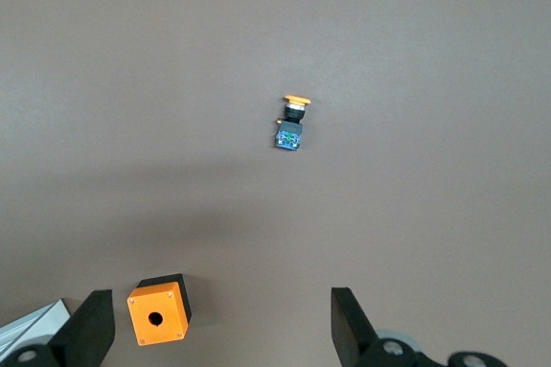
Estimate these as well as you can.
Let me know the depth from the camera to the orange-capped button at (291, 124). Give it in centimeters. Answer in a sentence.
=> The estimated depth of the orange-capped button at (291, 124) from the camera is 53.4 centimeters.
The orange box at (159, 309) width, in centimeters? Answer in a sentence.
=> Side to side, the width of the orange box at (159, 309) is about 8.5 centimeters.
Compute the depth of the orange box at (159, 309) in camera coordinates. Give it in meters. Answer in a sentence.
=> Along the camera's viewing axis, the orange box at (159, 309) is 0.549 meters out.
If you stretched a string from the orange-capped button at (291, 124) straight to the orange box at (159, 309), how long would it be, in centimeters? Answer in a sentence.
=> As the crow flies, the orange-capped button at (291, 124) to the orange box at (159, 309) is 33.7 centimeters.
